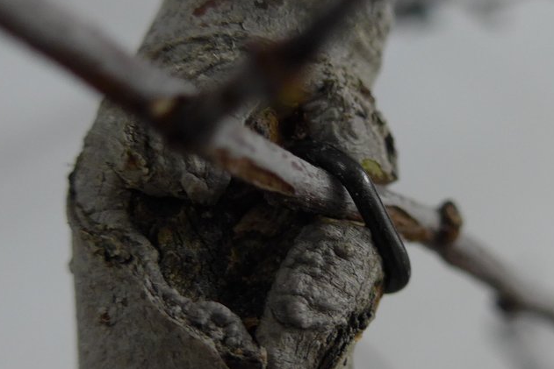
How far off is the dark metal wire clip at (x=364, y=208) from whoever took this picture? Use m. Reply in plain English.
Along the camera's viewing axis, the dark metal wire clip at (x=364, y=208) is 0.095m out.
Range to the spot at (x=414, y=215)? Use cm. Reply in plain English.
The estimated depth of the spot at (x=414, y=215) from the camera is 10.7cm.
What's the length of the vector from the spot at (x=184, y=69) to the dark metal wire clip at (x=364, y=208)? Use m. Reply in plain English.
The Euclidean distance from the spot at (x=184, y=69) to the dark metal wire clip at (x=364, y=208) measures 0.020m.
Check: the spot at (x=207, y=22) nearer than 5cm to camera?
no
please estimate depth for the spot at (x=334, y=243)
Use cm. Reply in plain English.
The spot at (x=334, y=243) has a depth from the camera of 9.6cm.
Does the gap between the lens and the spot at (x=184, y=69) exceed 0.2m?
no
